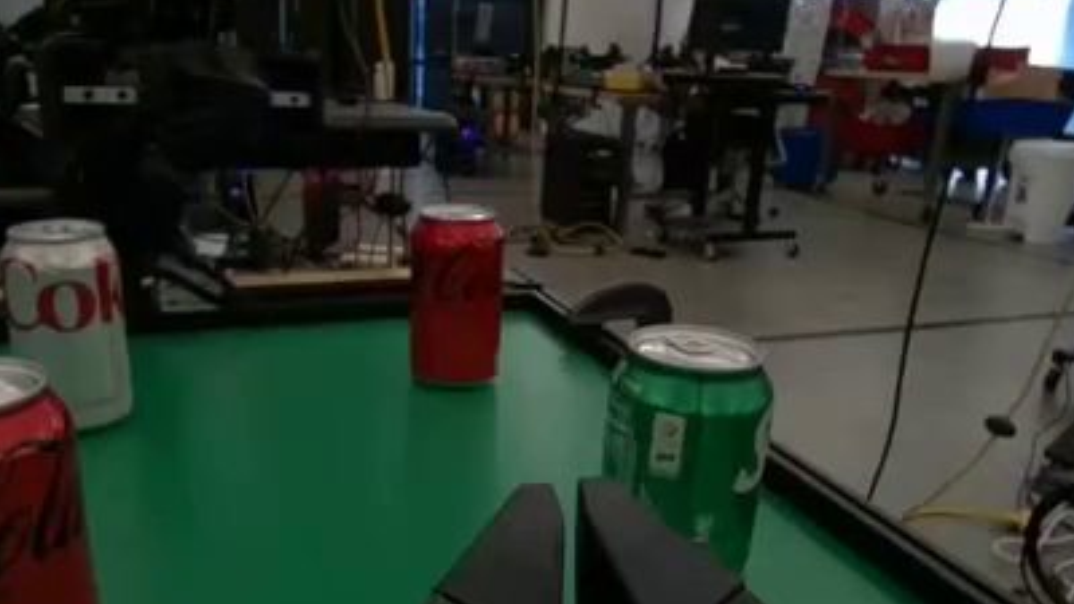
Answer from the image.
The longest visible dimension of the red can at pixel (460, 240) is 5 inches.
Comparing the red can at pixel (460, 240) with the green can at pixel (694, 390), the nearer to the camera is the green can.
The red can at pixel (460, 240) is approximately 2 inches in width.
